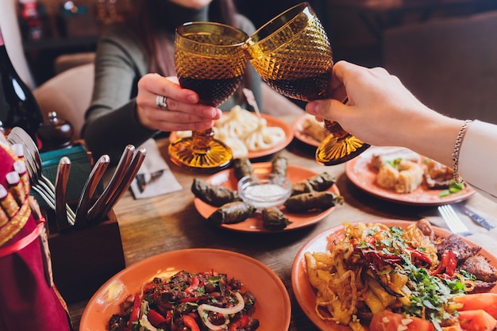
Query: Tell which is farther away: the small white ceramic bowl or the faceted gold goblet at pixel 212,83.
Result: small white ceramic bowl
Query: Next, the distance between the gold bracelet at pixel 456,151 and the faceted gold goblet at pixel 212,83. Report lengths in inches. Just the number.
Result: 11.0
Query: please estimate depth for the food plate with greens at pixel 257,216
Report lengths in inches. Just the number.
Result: 36.2
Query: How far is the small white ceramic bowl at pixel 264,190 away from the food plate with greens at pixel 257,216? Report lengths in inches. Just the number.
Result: 2.0
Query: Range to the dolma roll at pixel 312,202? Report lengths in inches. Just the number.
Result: 35.7
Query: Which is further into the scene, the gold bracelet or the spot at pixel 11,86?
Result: spot at pixel 11,86
